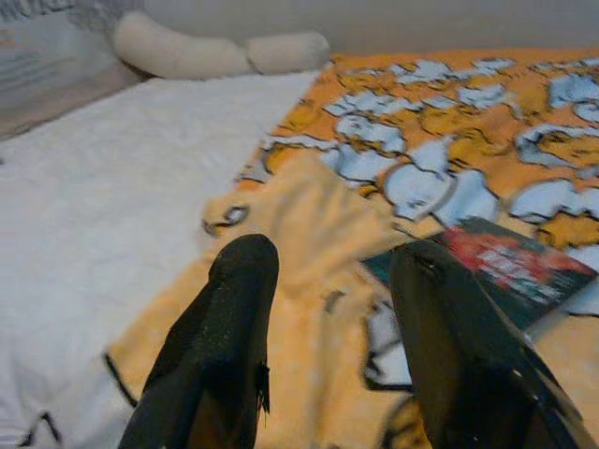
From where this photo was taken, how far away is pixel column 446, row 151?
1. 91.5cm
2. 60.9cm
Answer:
2
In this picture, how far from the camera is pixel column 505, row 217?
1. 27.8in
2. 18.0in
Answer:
2
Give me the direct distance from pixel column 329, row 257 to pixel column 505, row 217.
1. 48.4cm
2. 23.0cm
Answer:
2
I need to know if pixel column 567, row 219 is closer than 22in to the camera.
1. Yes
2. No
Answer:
1
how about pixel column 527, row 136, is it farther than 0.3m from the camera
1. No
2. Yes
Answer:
2
